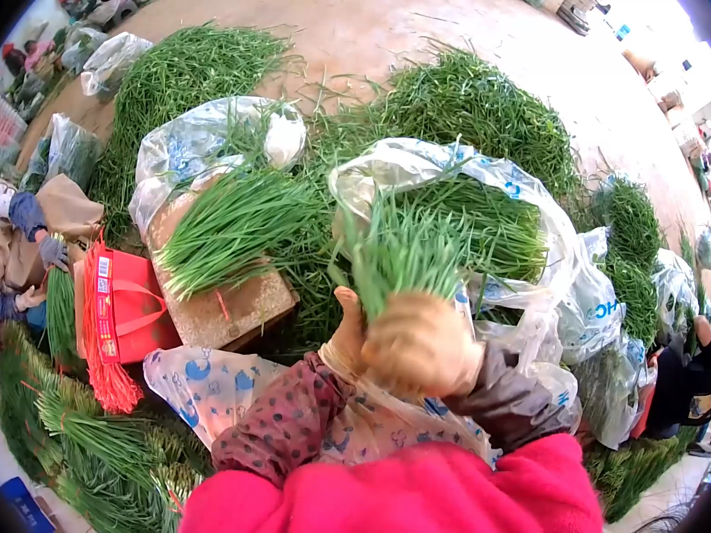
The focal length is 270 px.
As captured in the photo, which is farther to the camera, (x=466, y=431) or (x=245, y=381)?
(x=245, y=381)

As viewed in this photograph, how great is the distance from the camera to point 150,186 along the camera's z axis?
602mm

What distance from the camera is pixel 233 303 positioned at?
0.609m

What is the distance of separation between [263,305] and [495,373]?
515 mm

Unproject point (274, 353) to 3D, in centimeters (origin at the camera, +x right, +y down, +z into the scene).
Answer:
(-26.0, 28.0, 81.7)

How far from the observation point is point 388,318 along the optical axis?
0.799 feet

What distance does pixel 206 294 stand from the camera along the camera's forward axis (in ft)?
2.022

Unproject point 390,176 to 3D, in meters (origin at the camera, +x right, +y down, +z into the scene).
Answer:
(0.079, -0.206, 0.594)

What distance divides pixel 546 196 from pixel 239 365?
0.799 m

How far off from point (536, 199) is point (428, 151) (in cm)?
31.2

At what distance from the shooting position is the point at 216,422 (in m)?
0.379

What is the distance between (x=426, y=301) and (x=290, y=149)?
69.3 cm

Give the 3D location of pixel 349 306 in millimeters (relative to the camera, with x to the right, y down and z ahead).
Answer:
(-6, 46, 310)

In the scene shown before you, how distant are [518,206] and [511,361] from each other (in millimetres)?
510

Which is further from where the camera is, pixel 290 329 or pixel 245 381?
pixel 290 329

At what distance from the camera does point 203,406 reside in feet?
1.260

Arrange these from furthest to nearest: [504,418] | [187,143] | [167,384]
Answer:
[187,143], [167,384], [504,418]

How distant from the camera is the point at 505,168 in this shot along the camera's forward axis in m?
0.569

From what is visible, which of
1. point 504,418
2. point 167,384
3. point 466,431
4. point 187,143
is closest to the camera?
point 504,418

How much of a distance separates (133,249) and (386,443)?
48.18 inches

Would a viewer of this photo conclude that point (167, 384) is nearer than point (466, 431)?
No

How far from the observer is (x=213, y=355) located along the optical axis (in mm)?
485

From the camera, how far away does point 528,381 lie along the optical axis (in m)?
0.273
